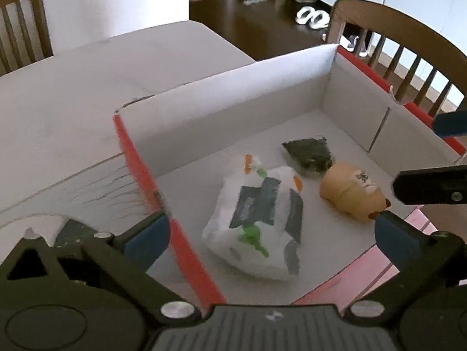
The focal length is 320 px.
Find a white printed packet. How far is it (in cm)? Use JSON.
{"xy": [259, 221], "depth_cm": 25.9}
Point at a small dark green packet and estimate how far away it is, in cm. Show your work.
Position in the image: (309, 154)
Opposite edges: (292, 159), (331, 153)
Apparent span = sqrt((331 - 292)**2 + (159 - 153)**2) = 39 px
Physical span ~ 4.6 cm
Distance from the camera = focal length * physical span / apparent span = 320 * 4.6 / 39 = 37.7 cm
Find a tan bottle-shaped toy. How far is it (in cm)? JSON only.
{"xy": [352, 191], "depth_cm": 31.9}
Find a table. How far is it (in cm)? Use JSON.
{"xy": [39, 109], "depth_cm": 38.7}
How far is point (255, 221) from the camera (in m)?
0.260
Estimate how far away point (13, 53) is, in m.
0.833
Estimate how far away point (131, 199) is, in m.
0.323
